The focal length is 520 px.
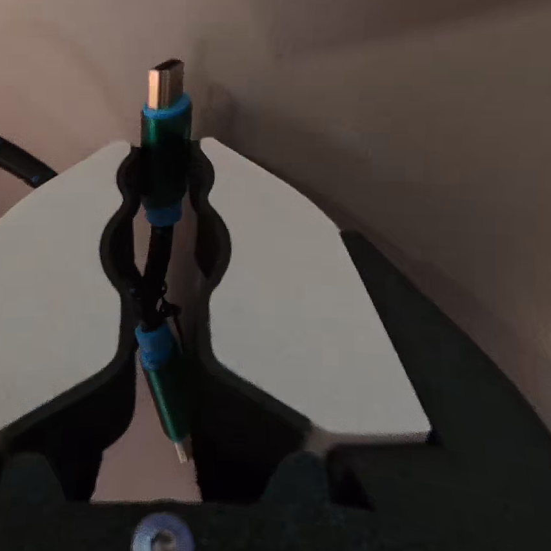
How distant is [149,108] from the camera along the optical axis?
0.120 metres

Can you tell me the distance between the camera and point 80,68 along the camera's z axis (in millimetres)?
155

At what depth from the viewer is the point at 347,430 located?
0.070 meters

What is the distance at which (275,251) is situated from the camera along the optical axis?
93mm

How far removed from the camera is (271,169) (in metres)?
0.132

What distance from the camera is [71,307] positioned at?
77mm

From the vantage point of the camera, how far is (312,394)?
2.86 inches

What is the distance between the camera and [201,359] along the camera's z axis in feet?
0.242

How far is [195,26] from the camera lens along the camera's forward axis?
5.09 inches
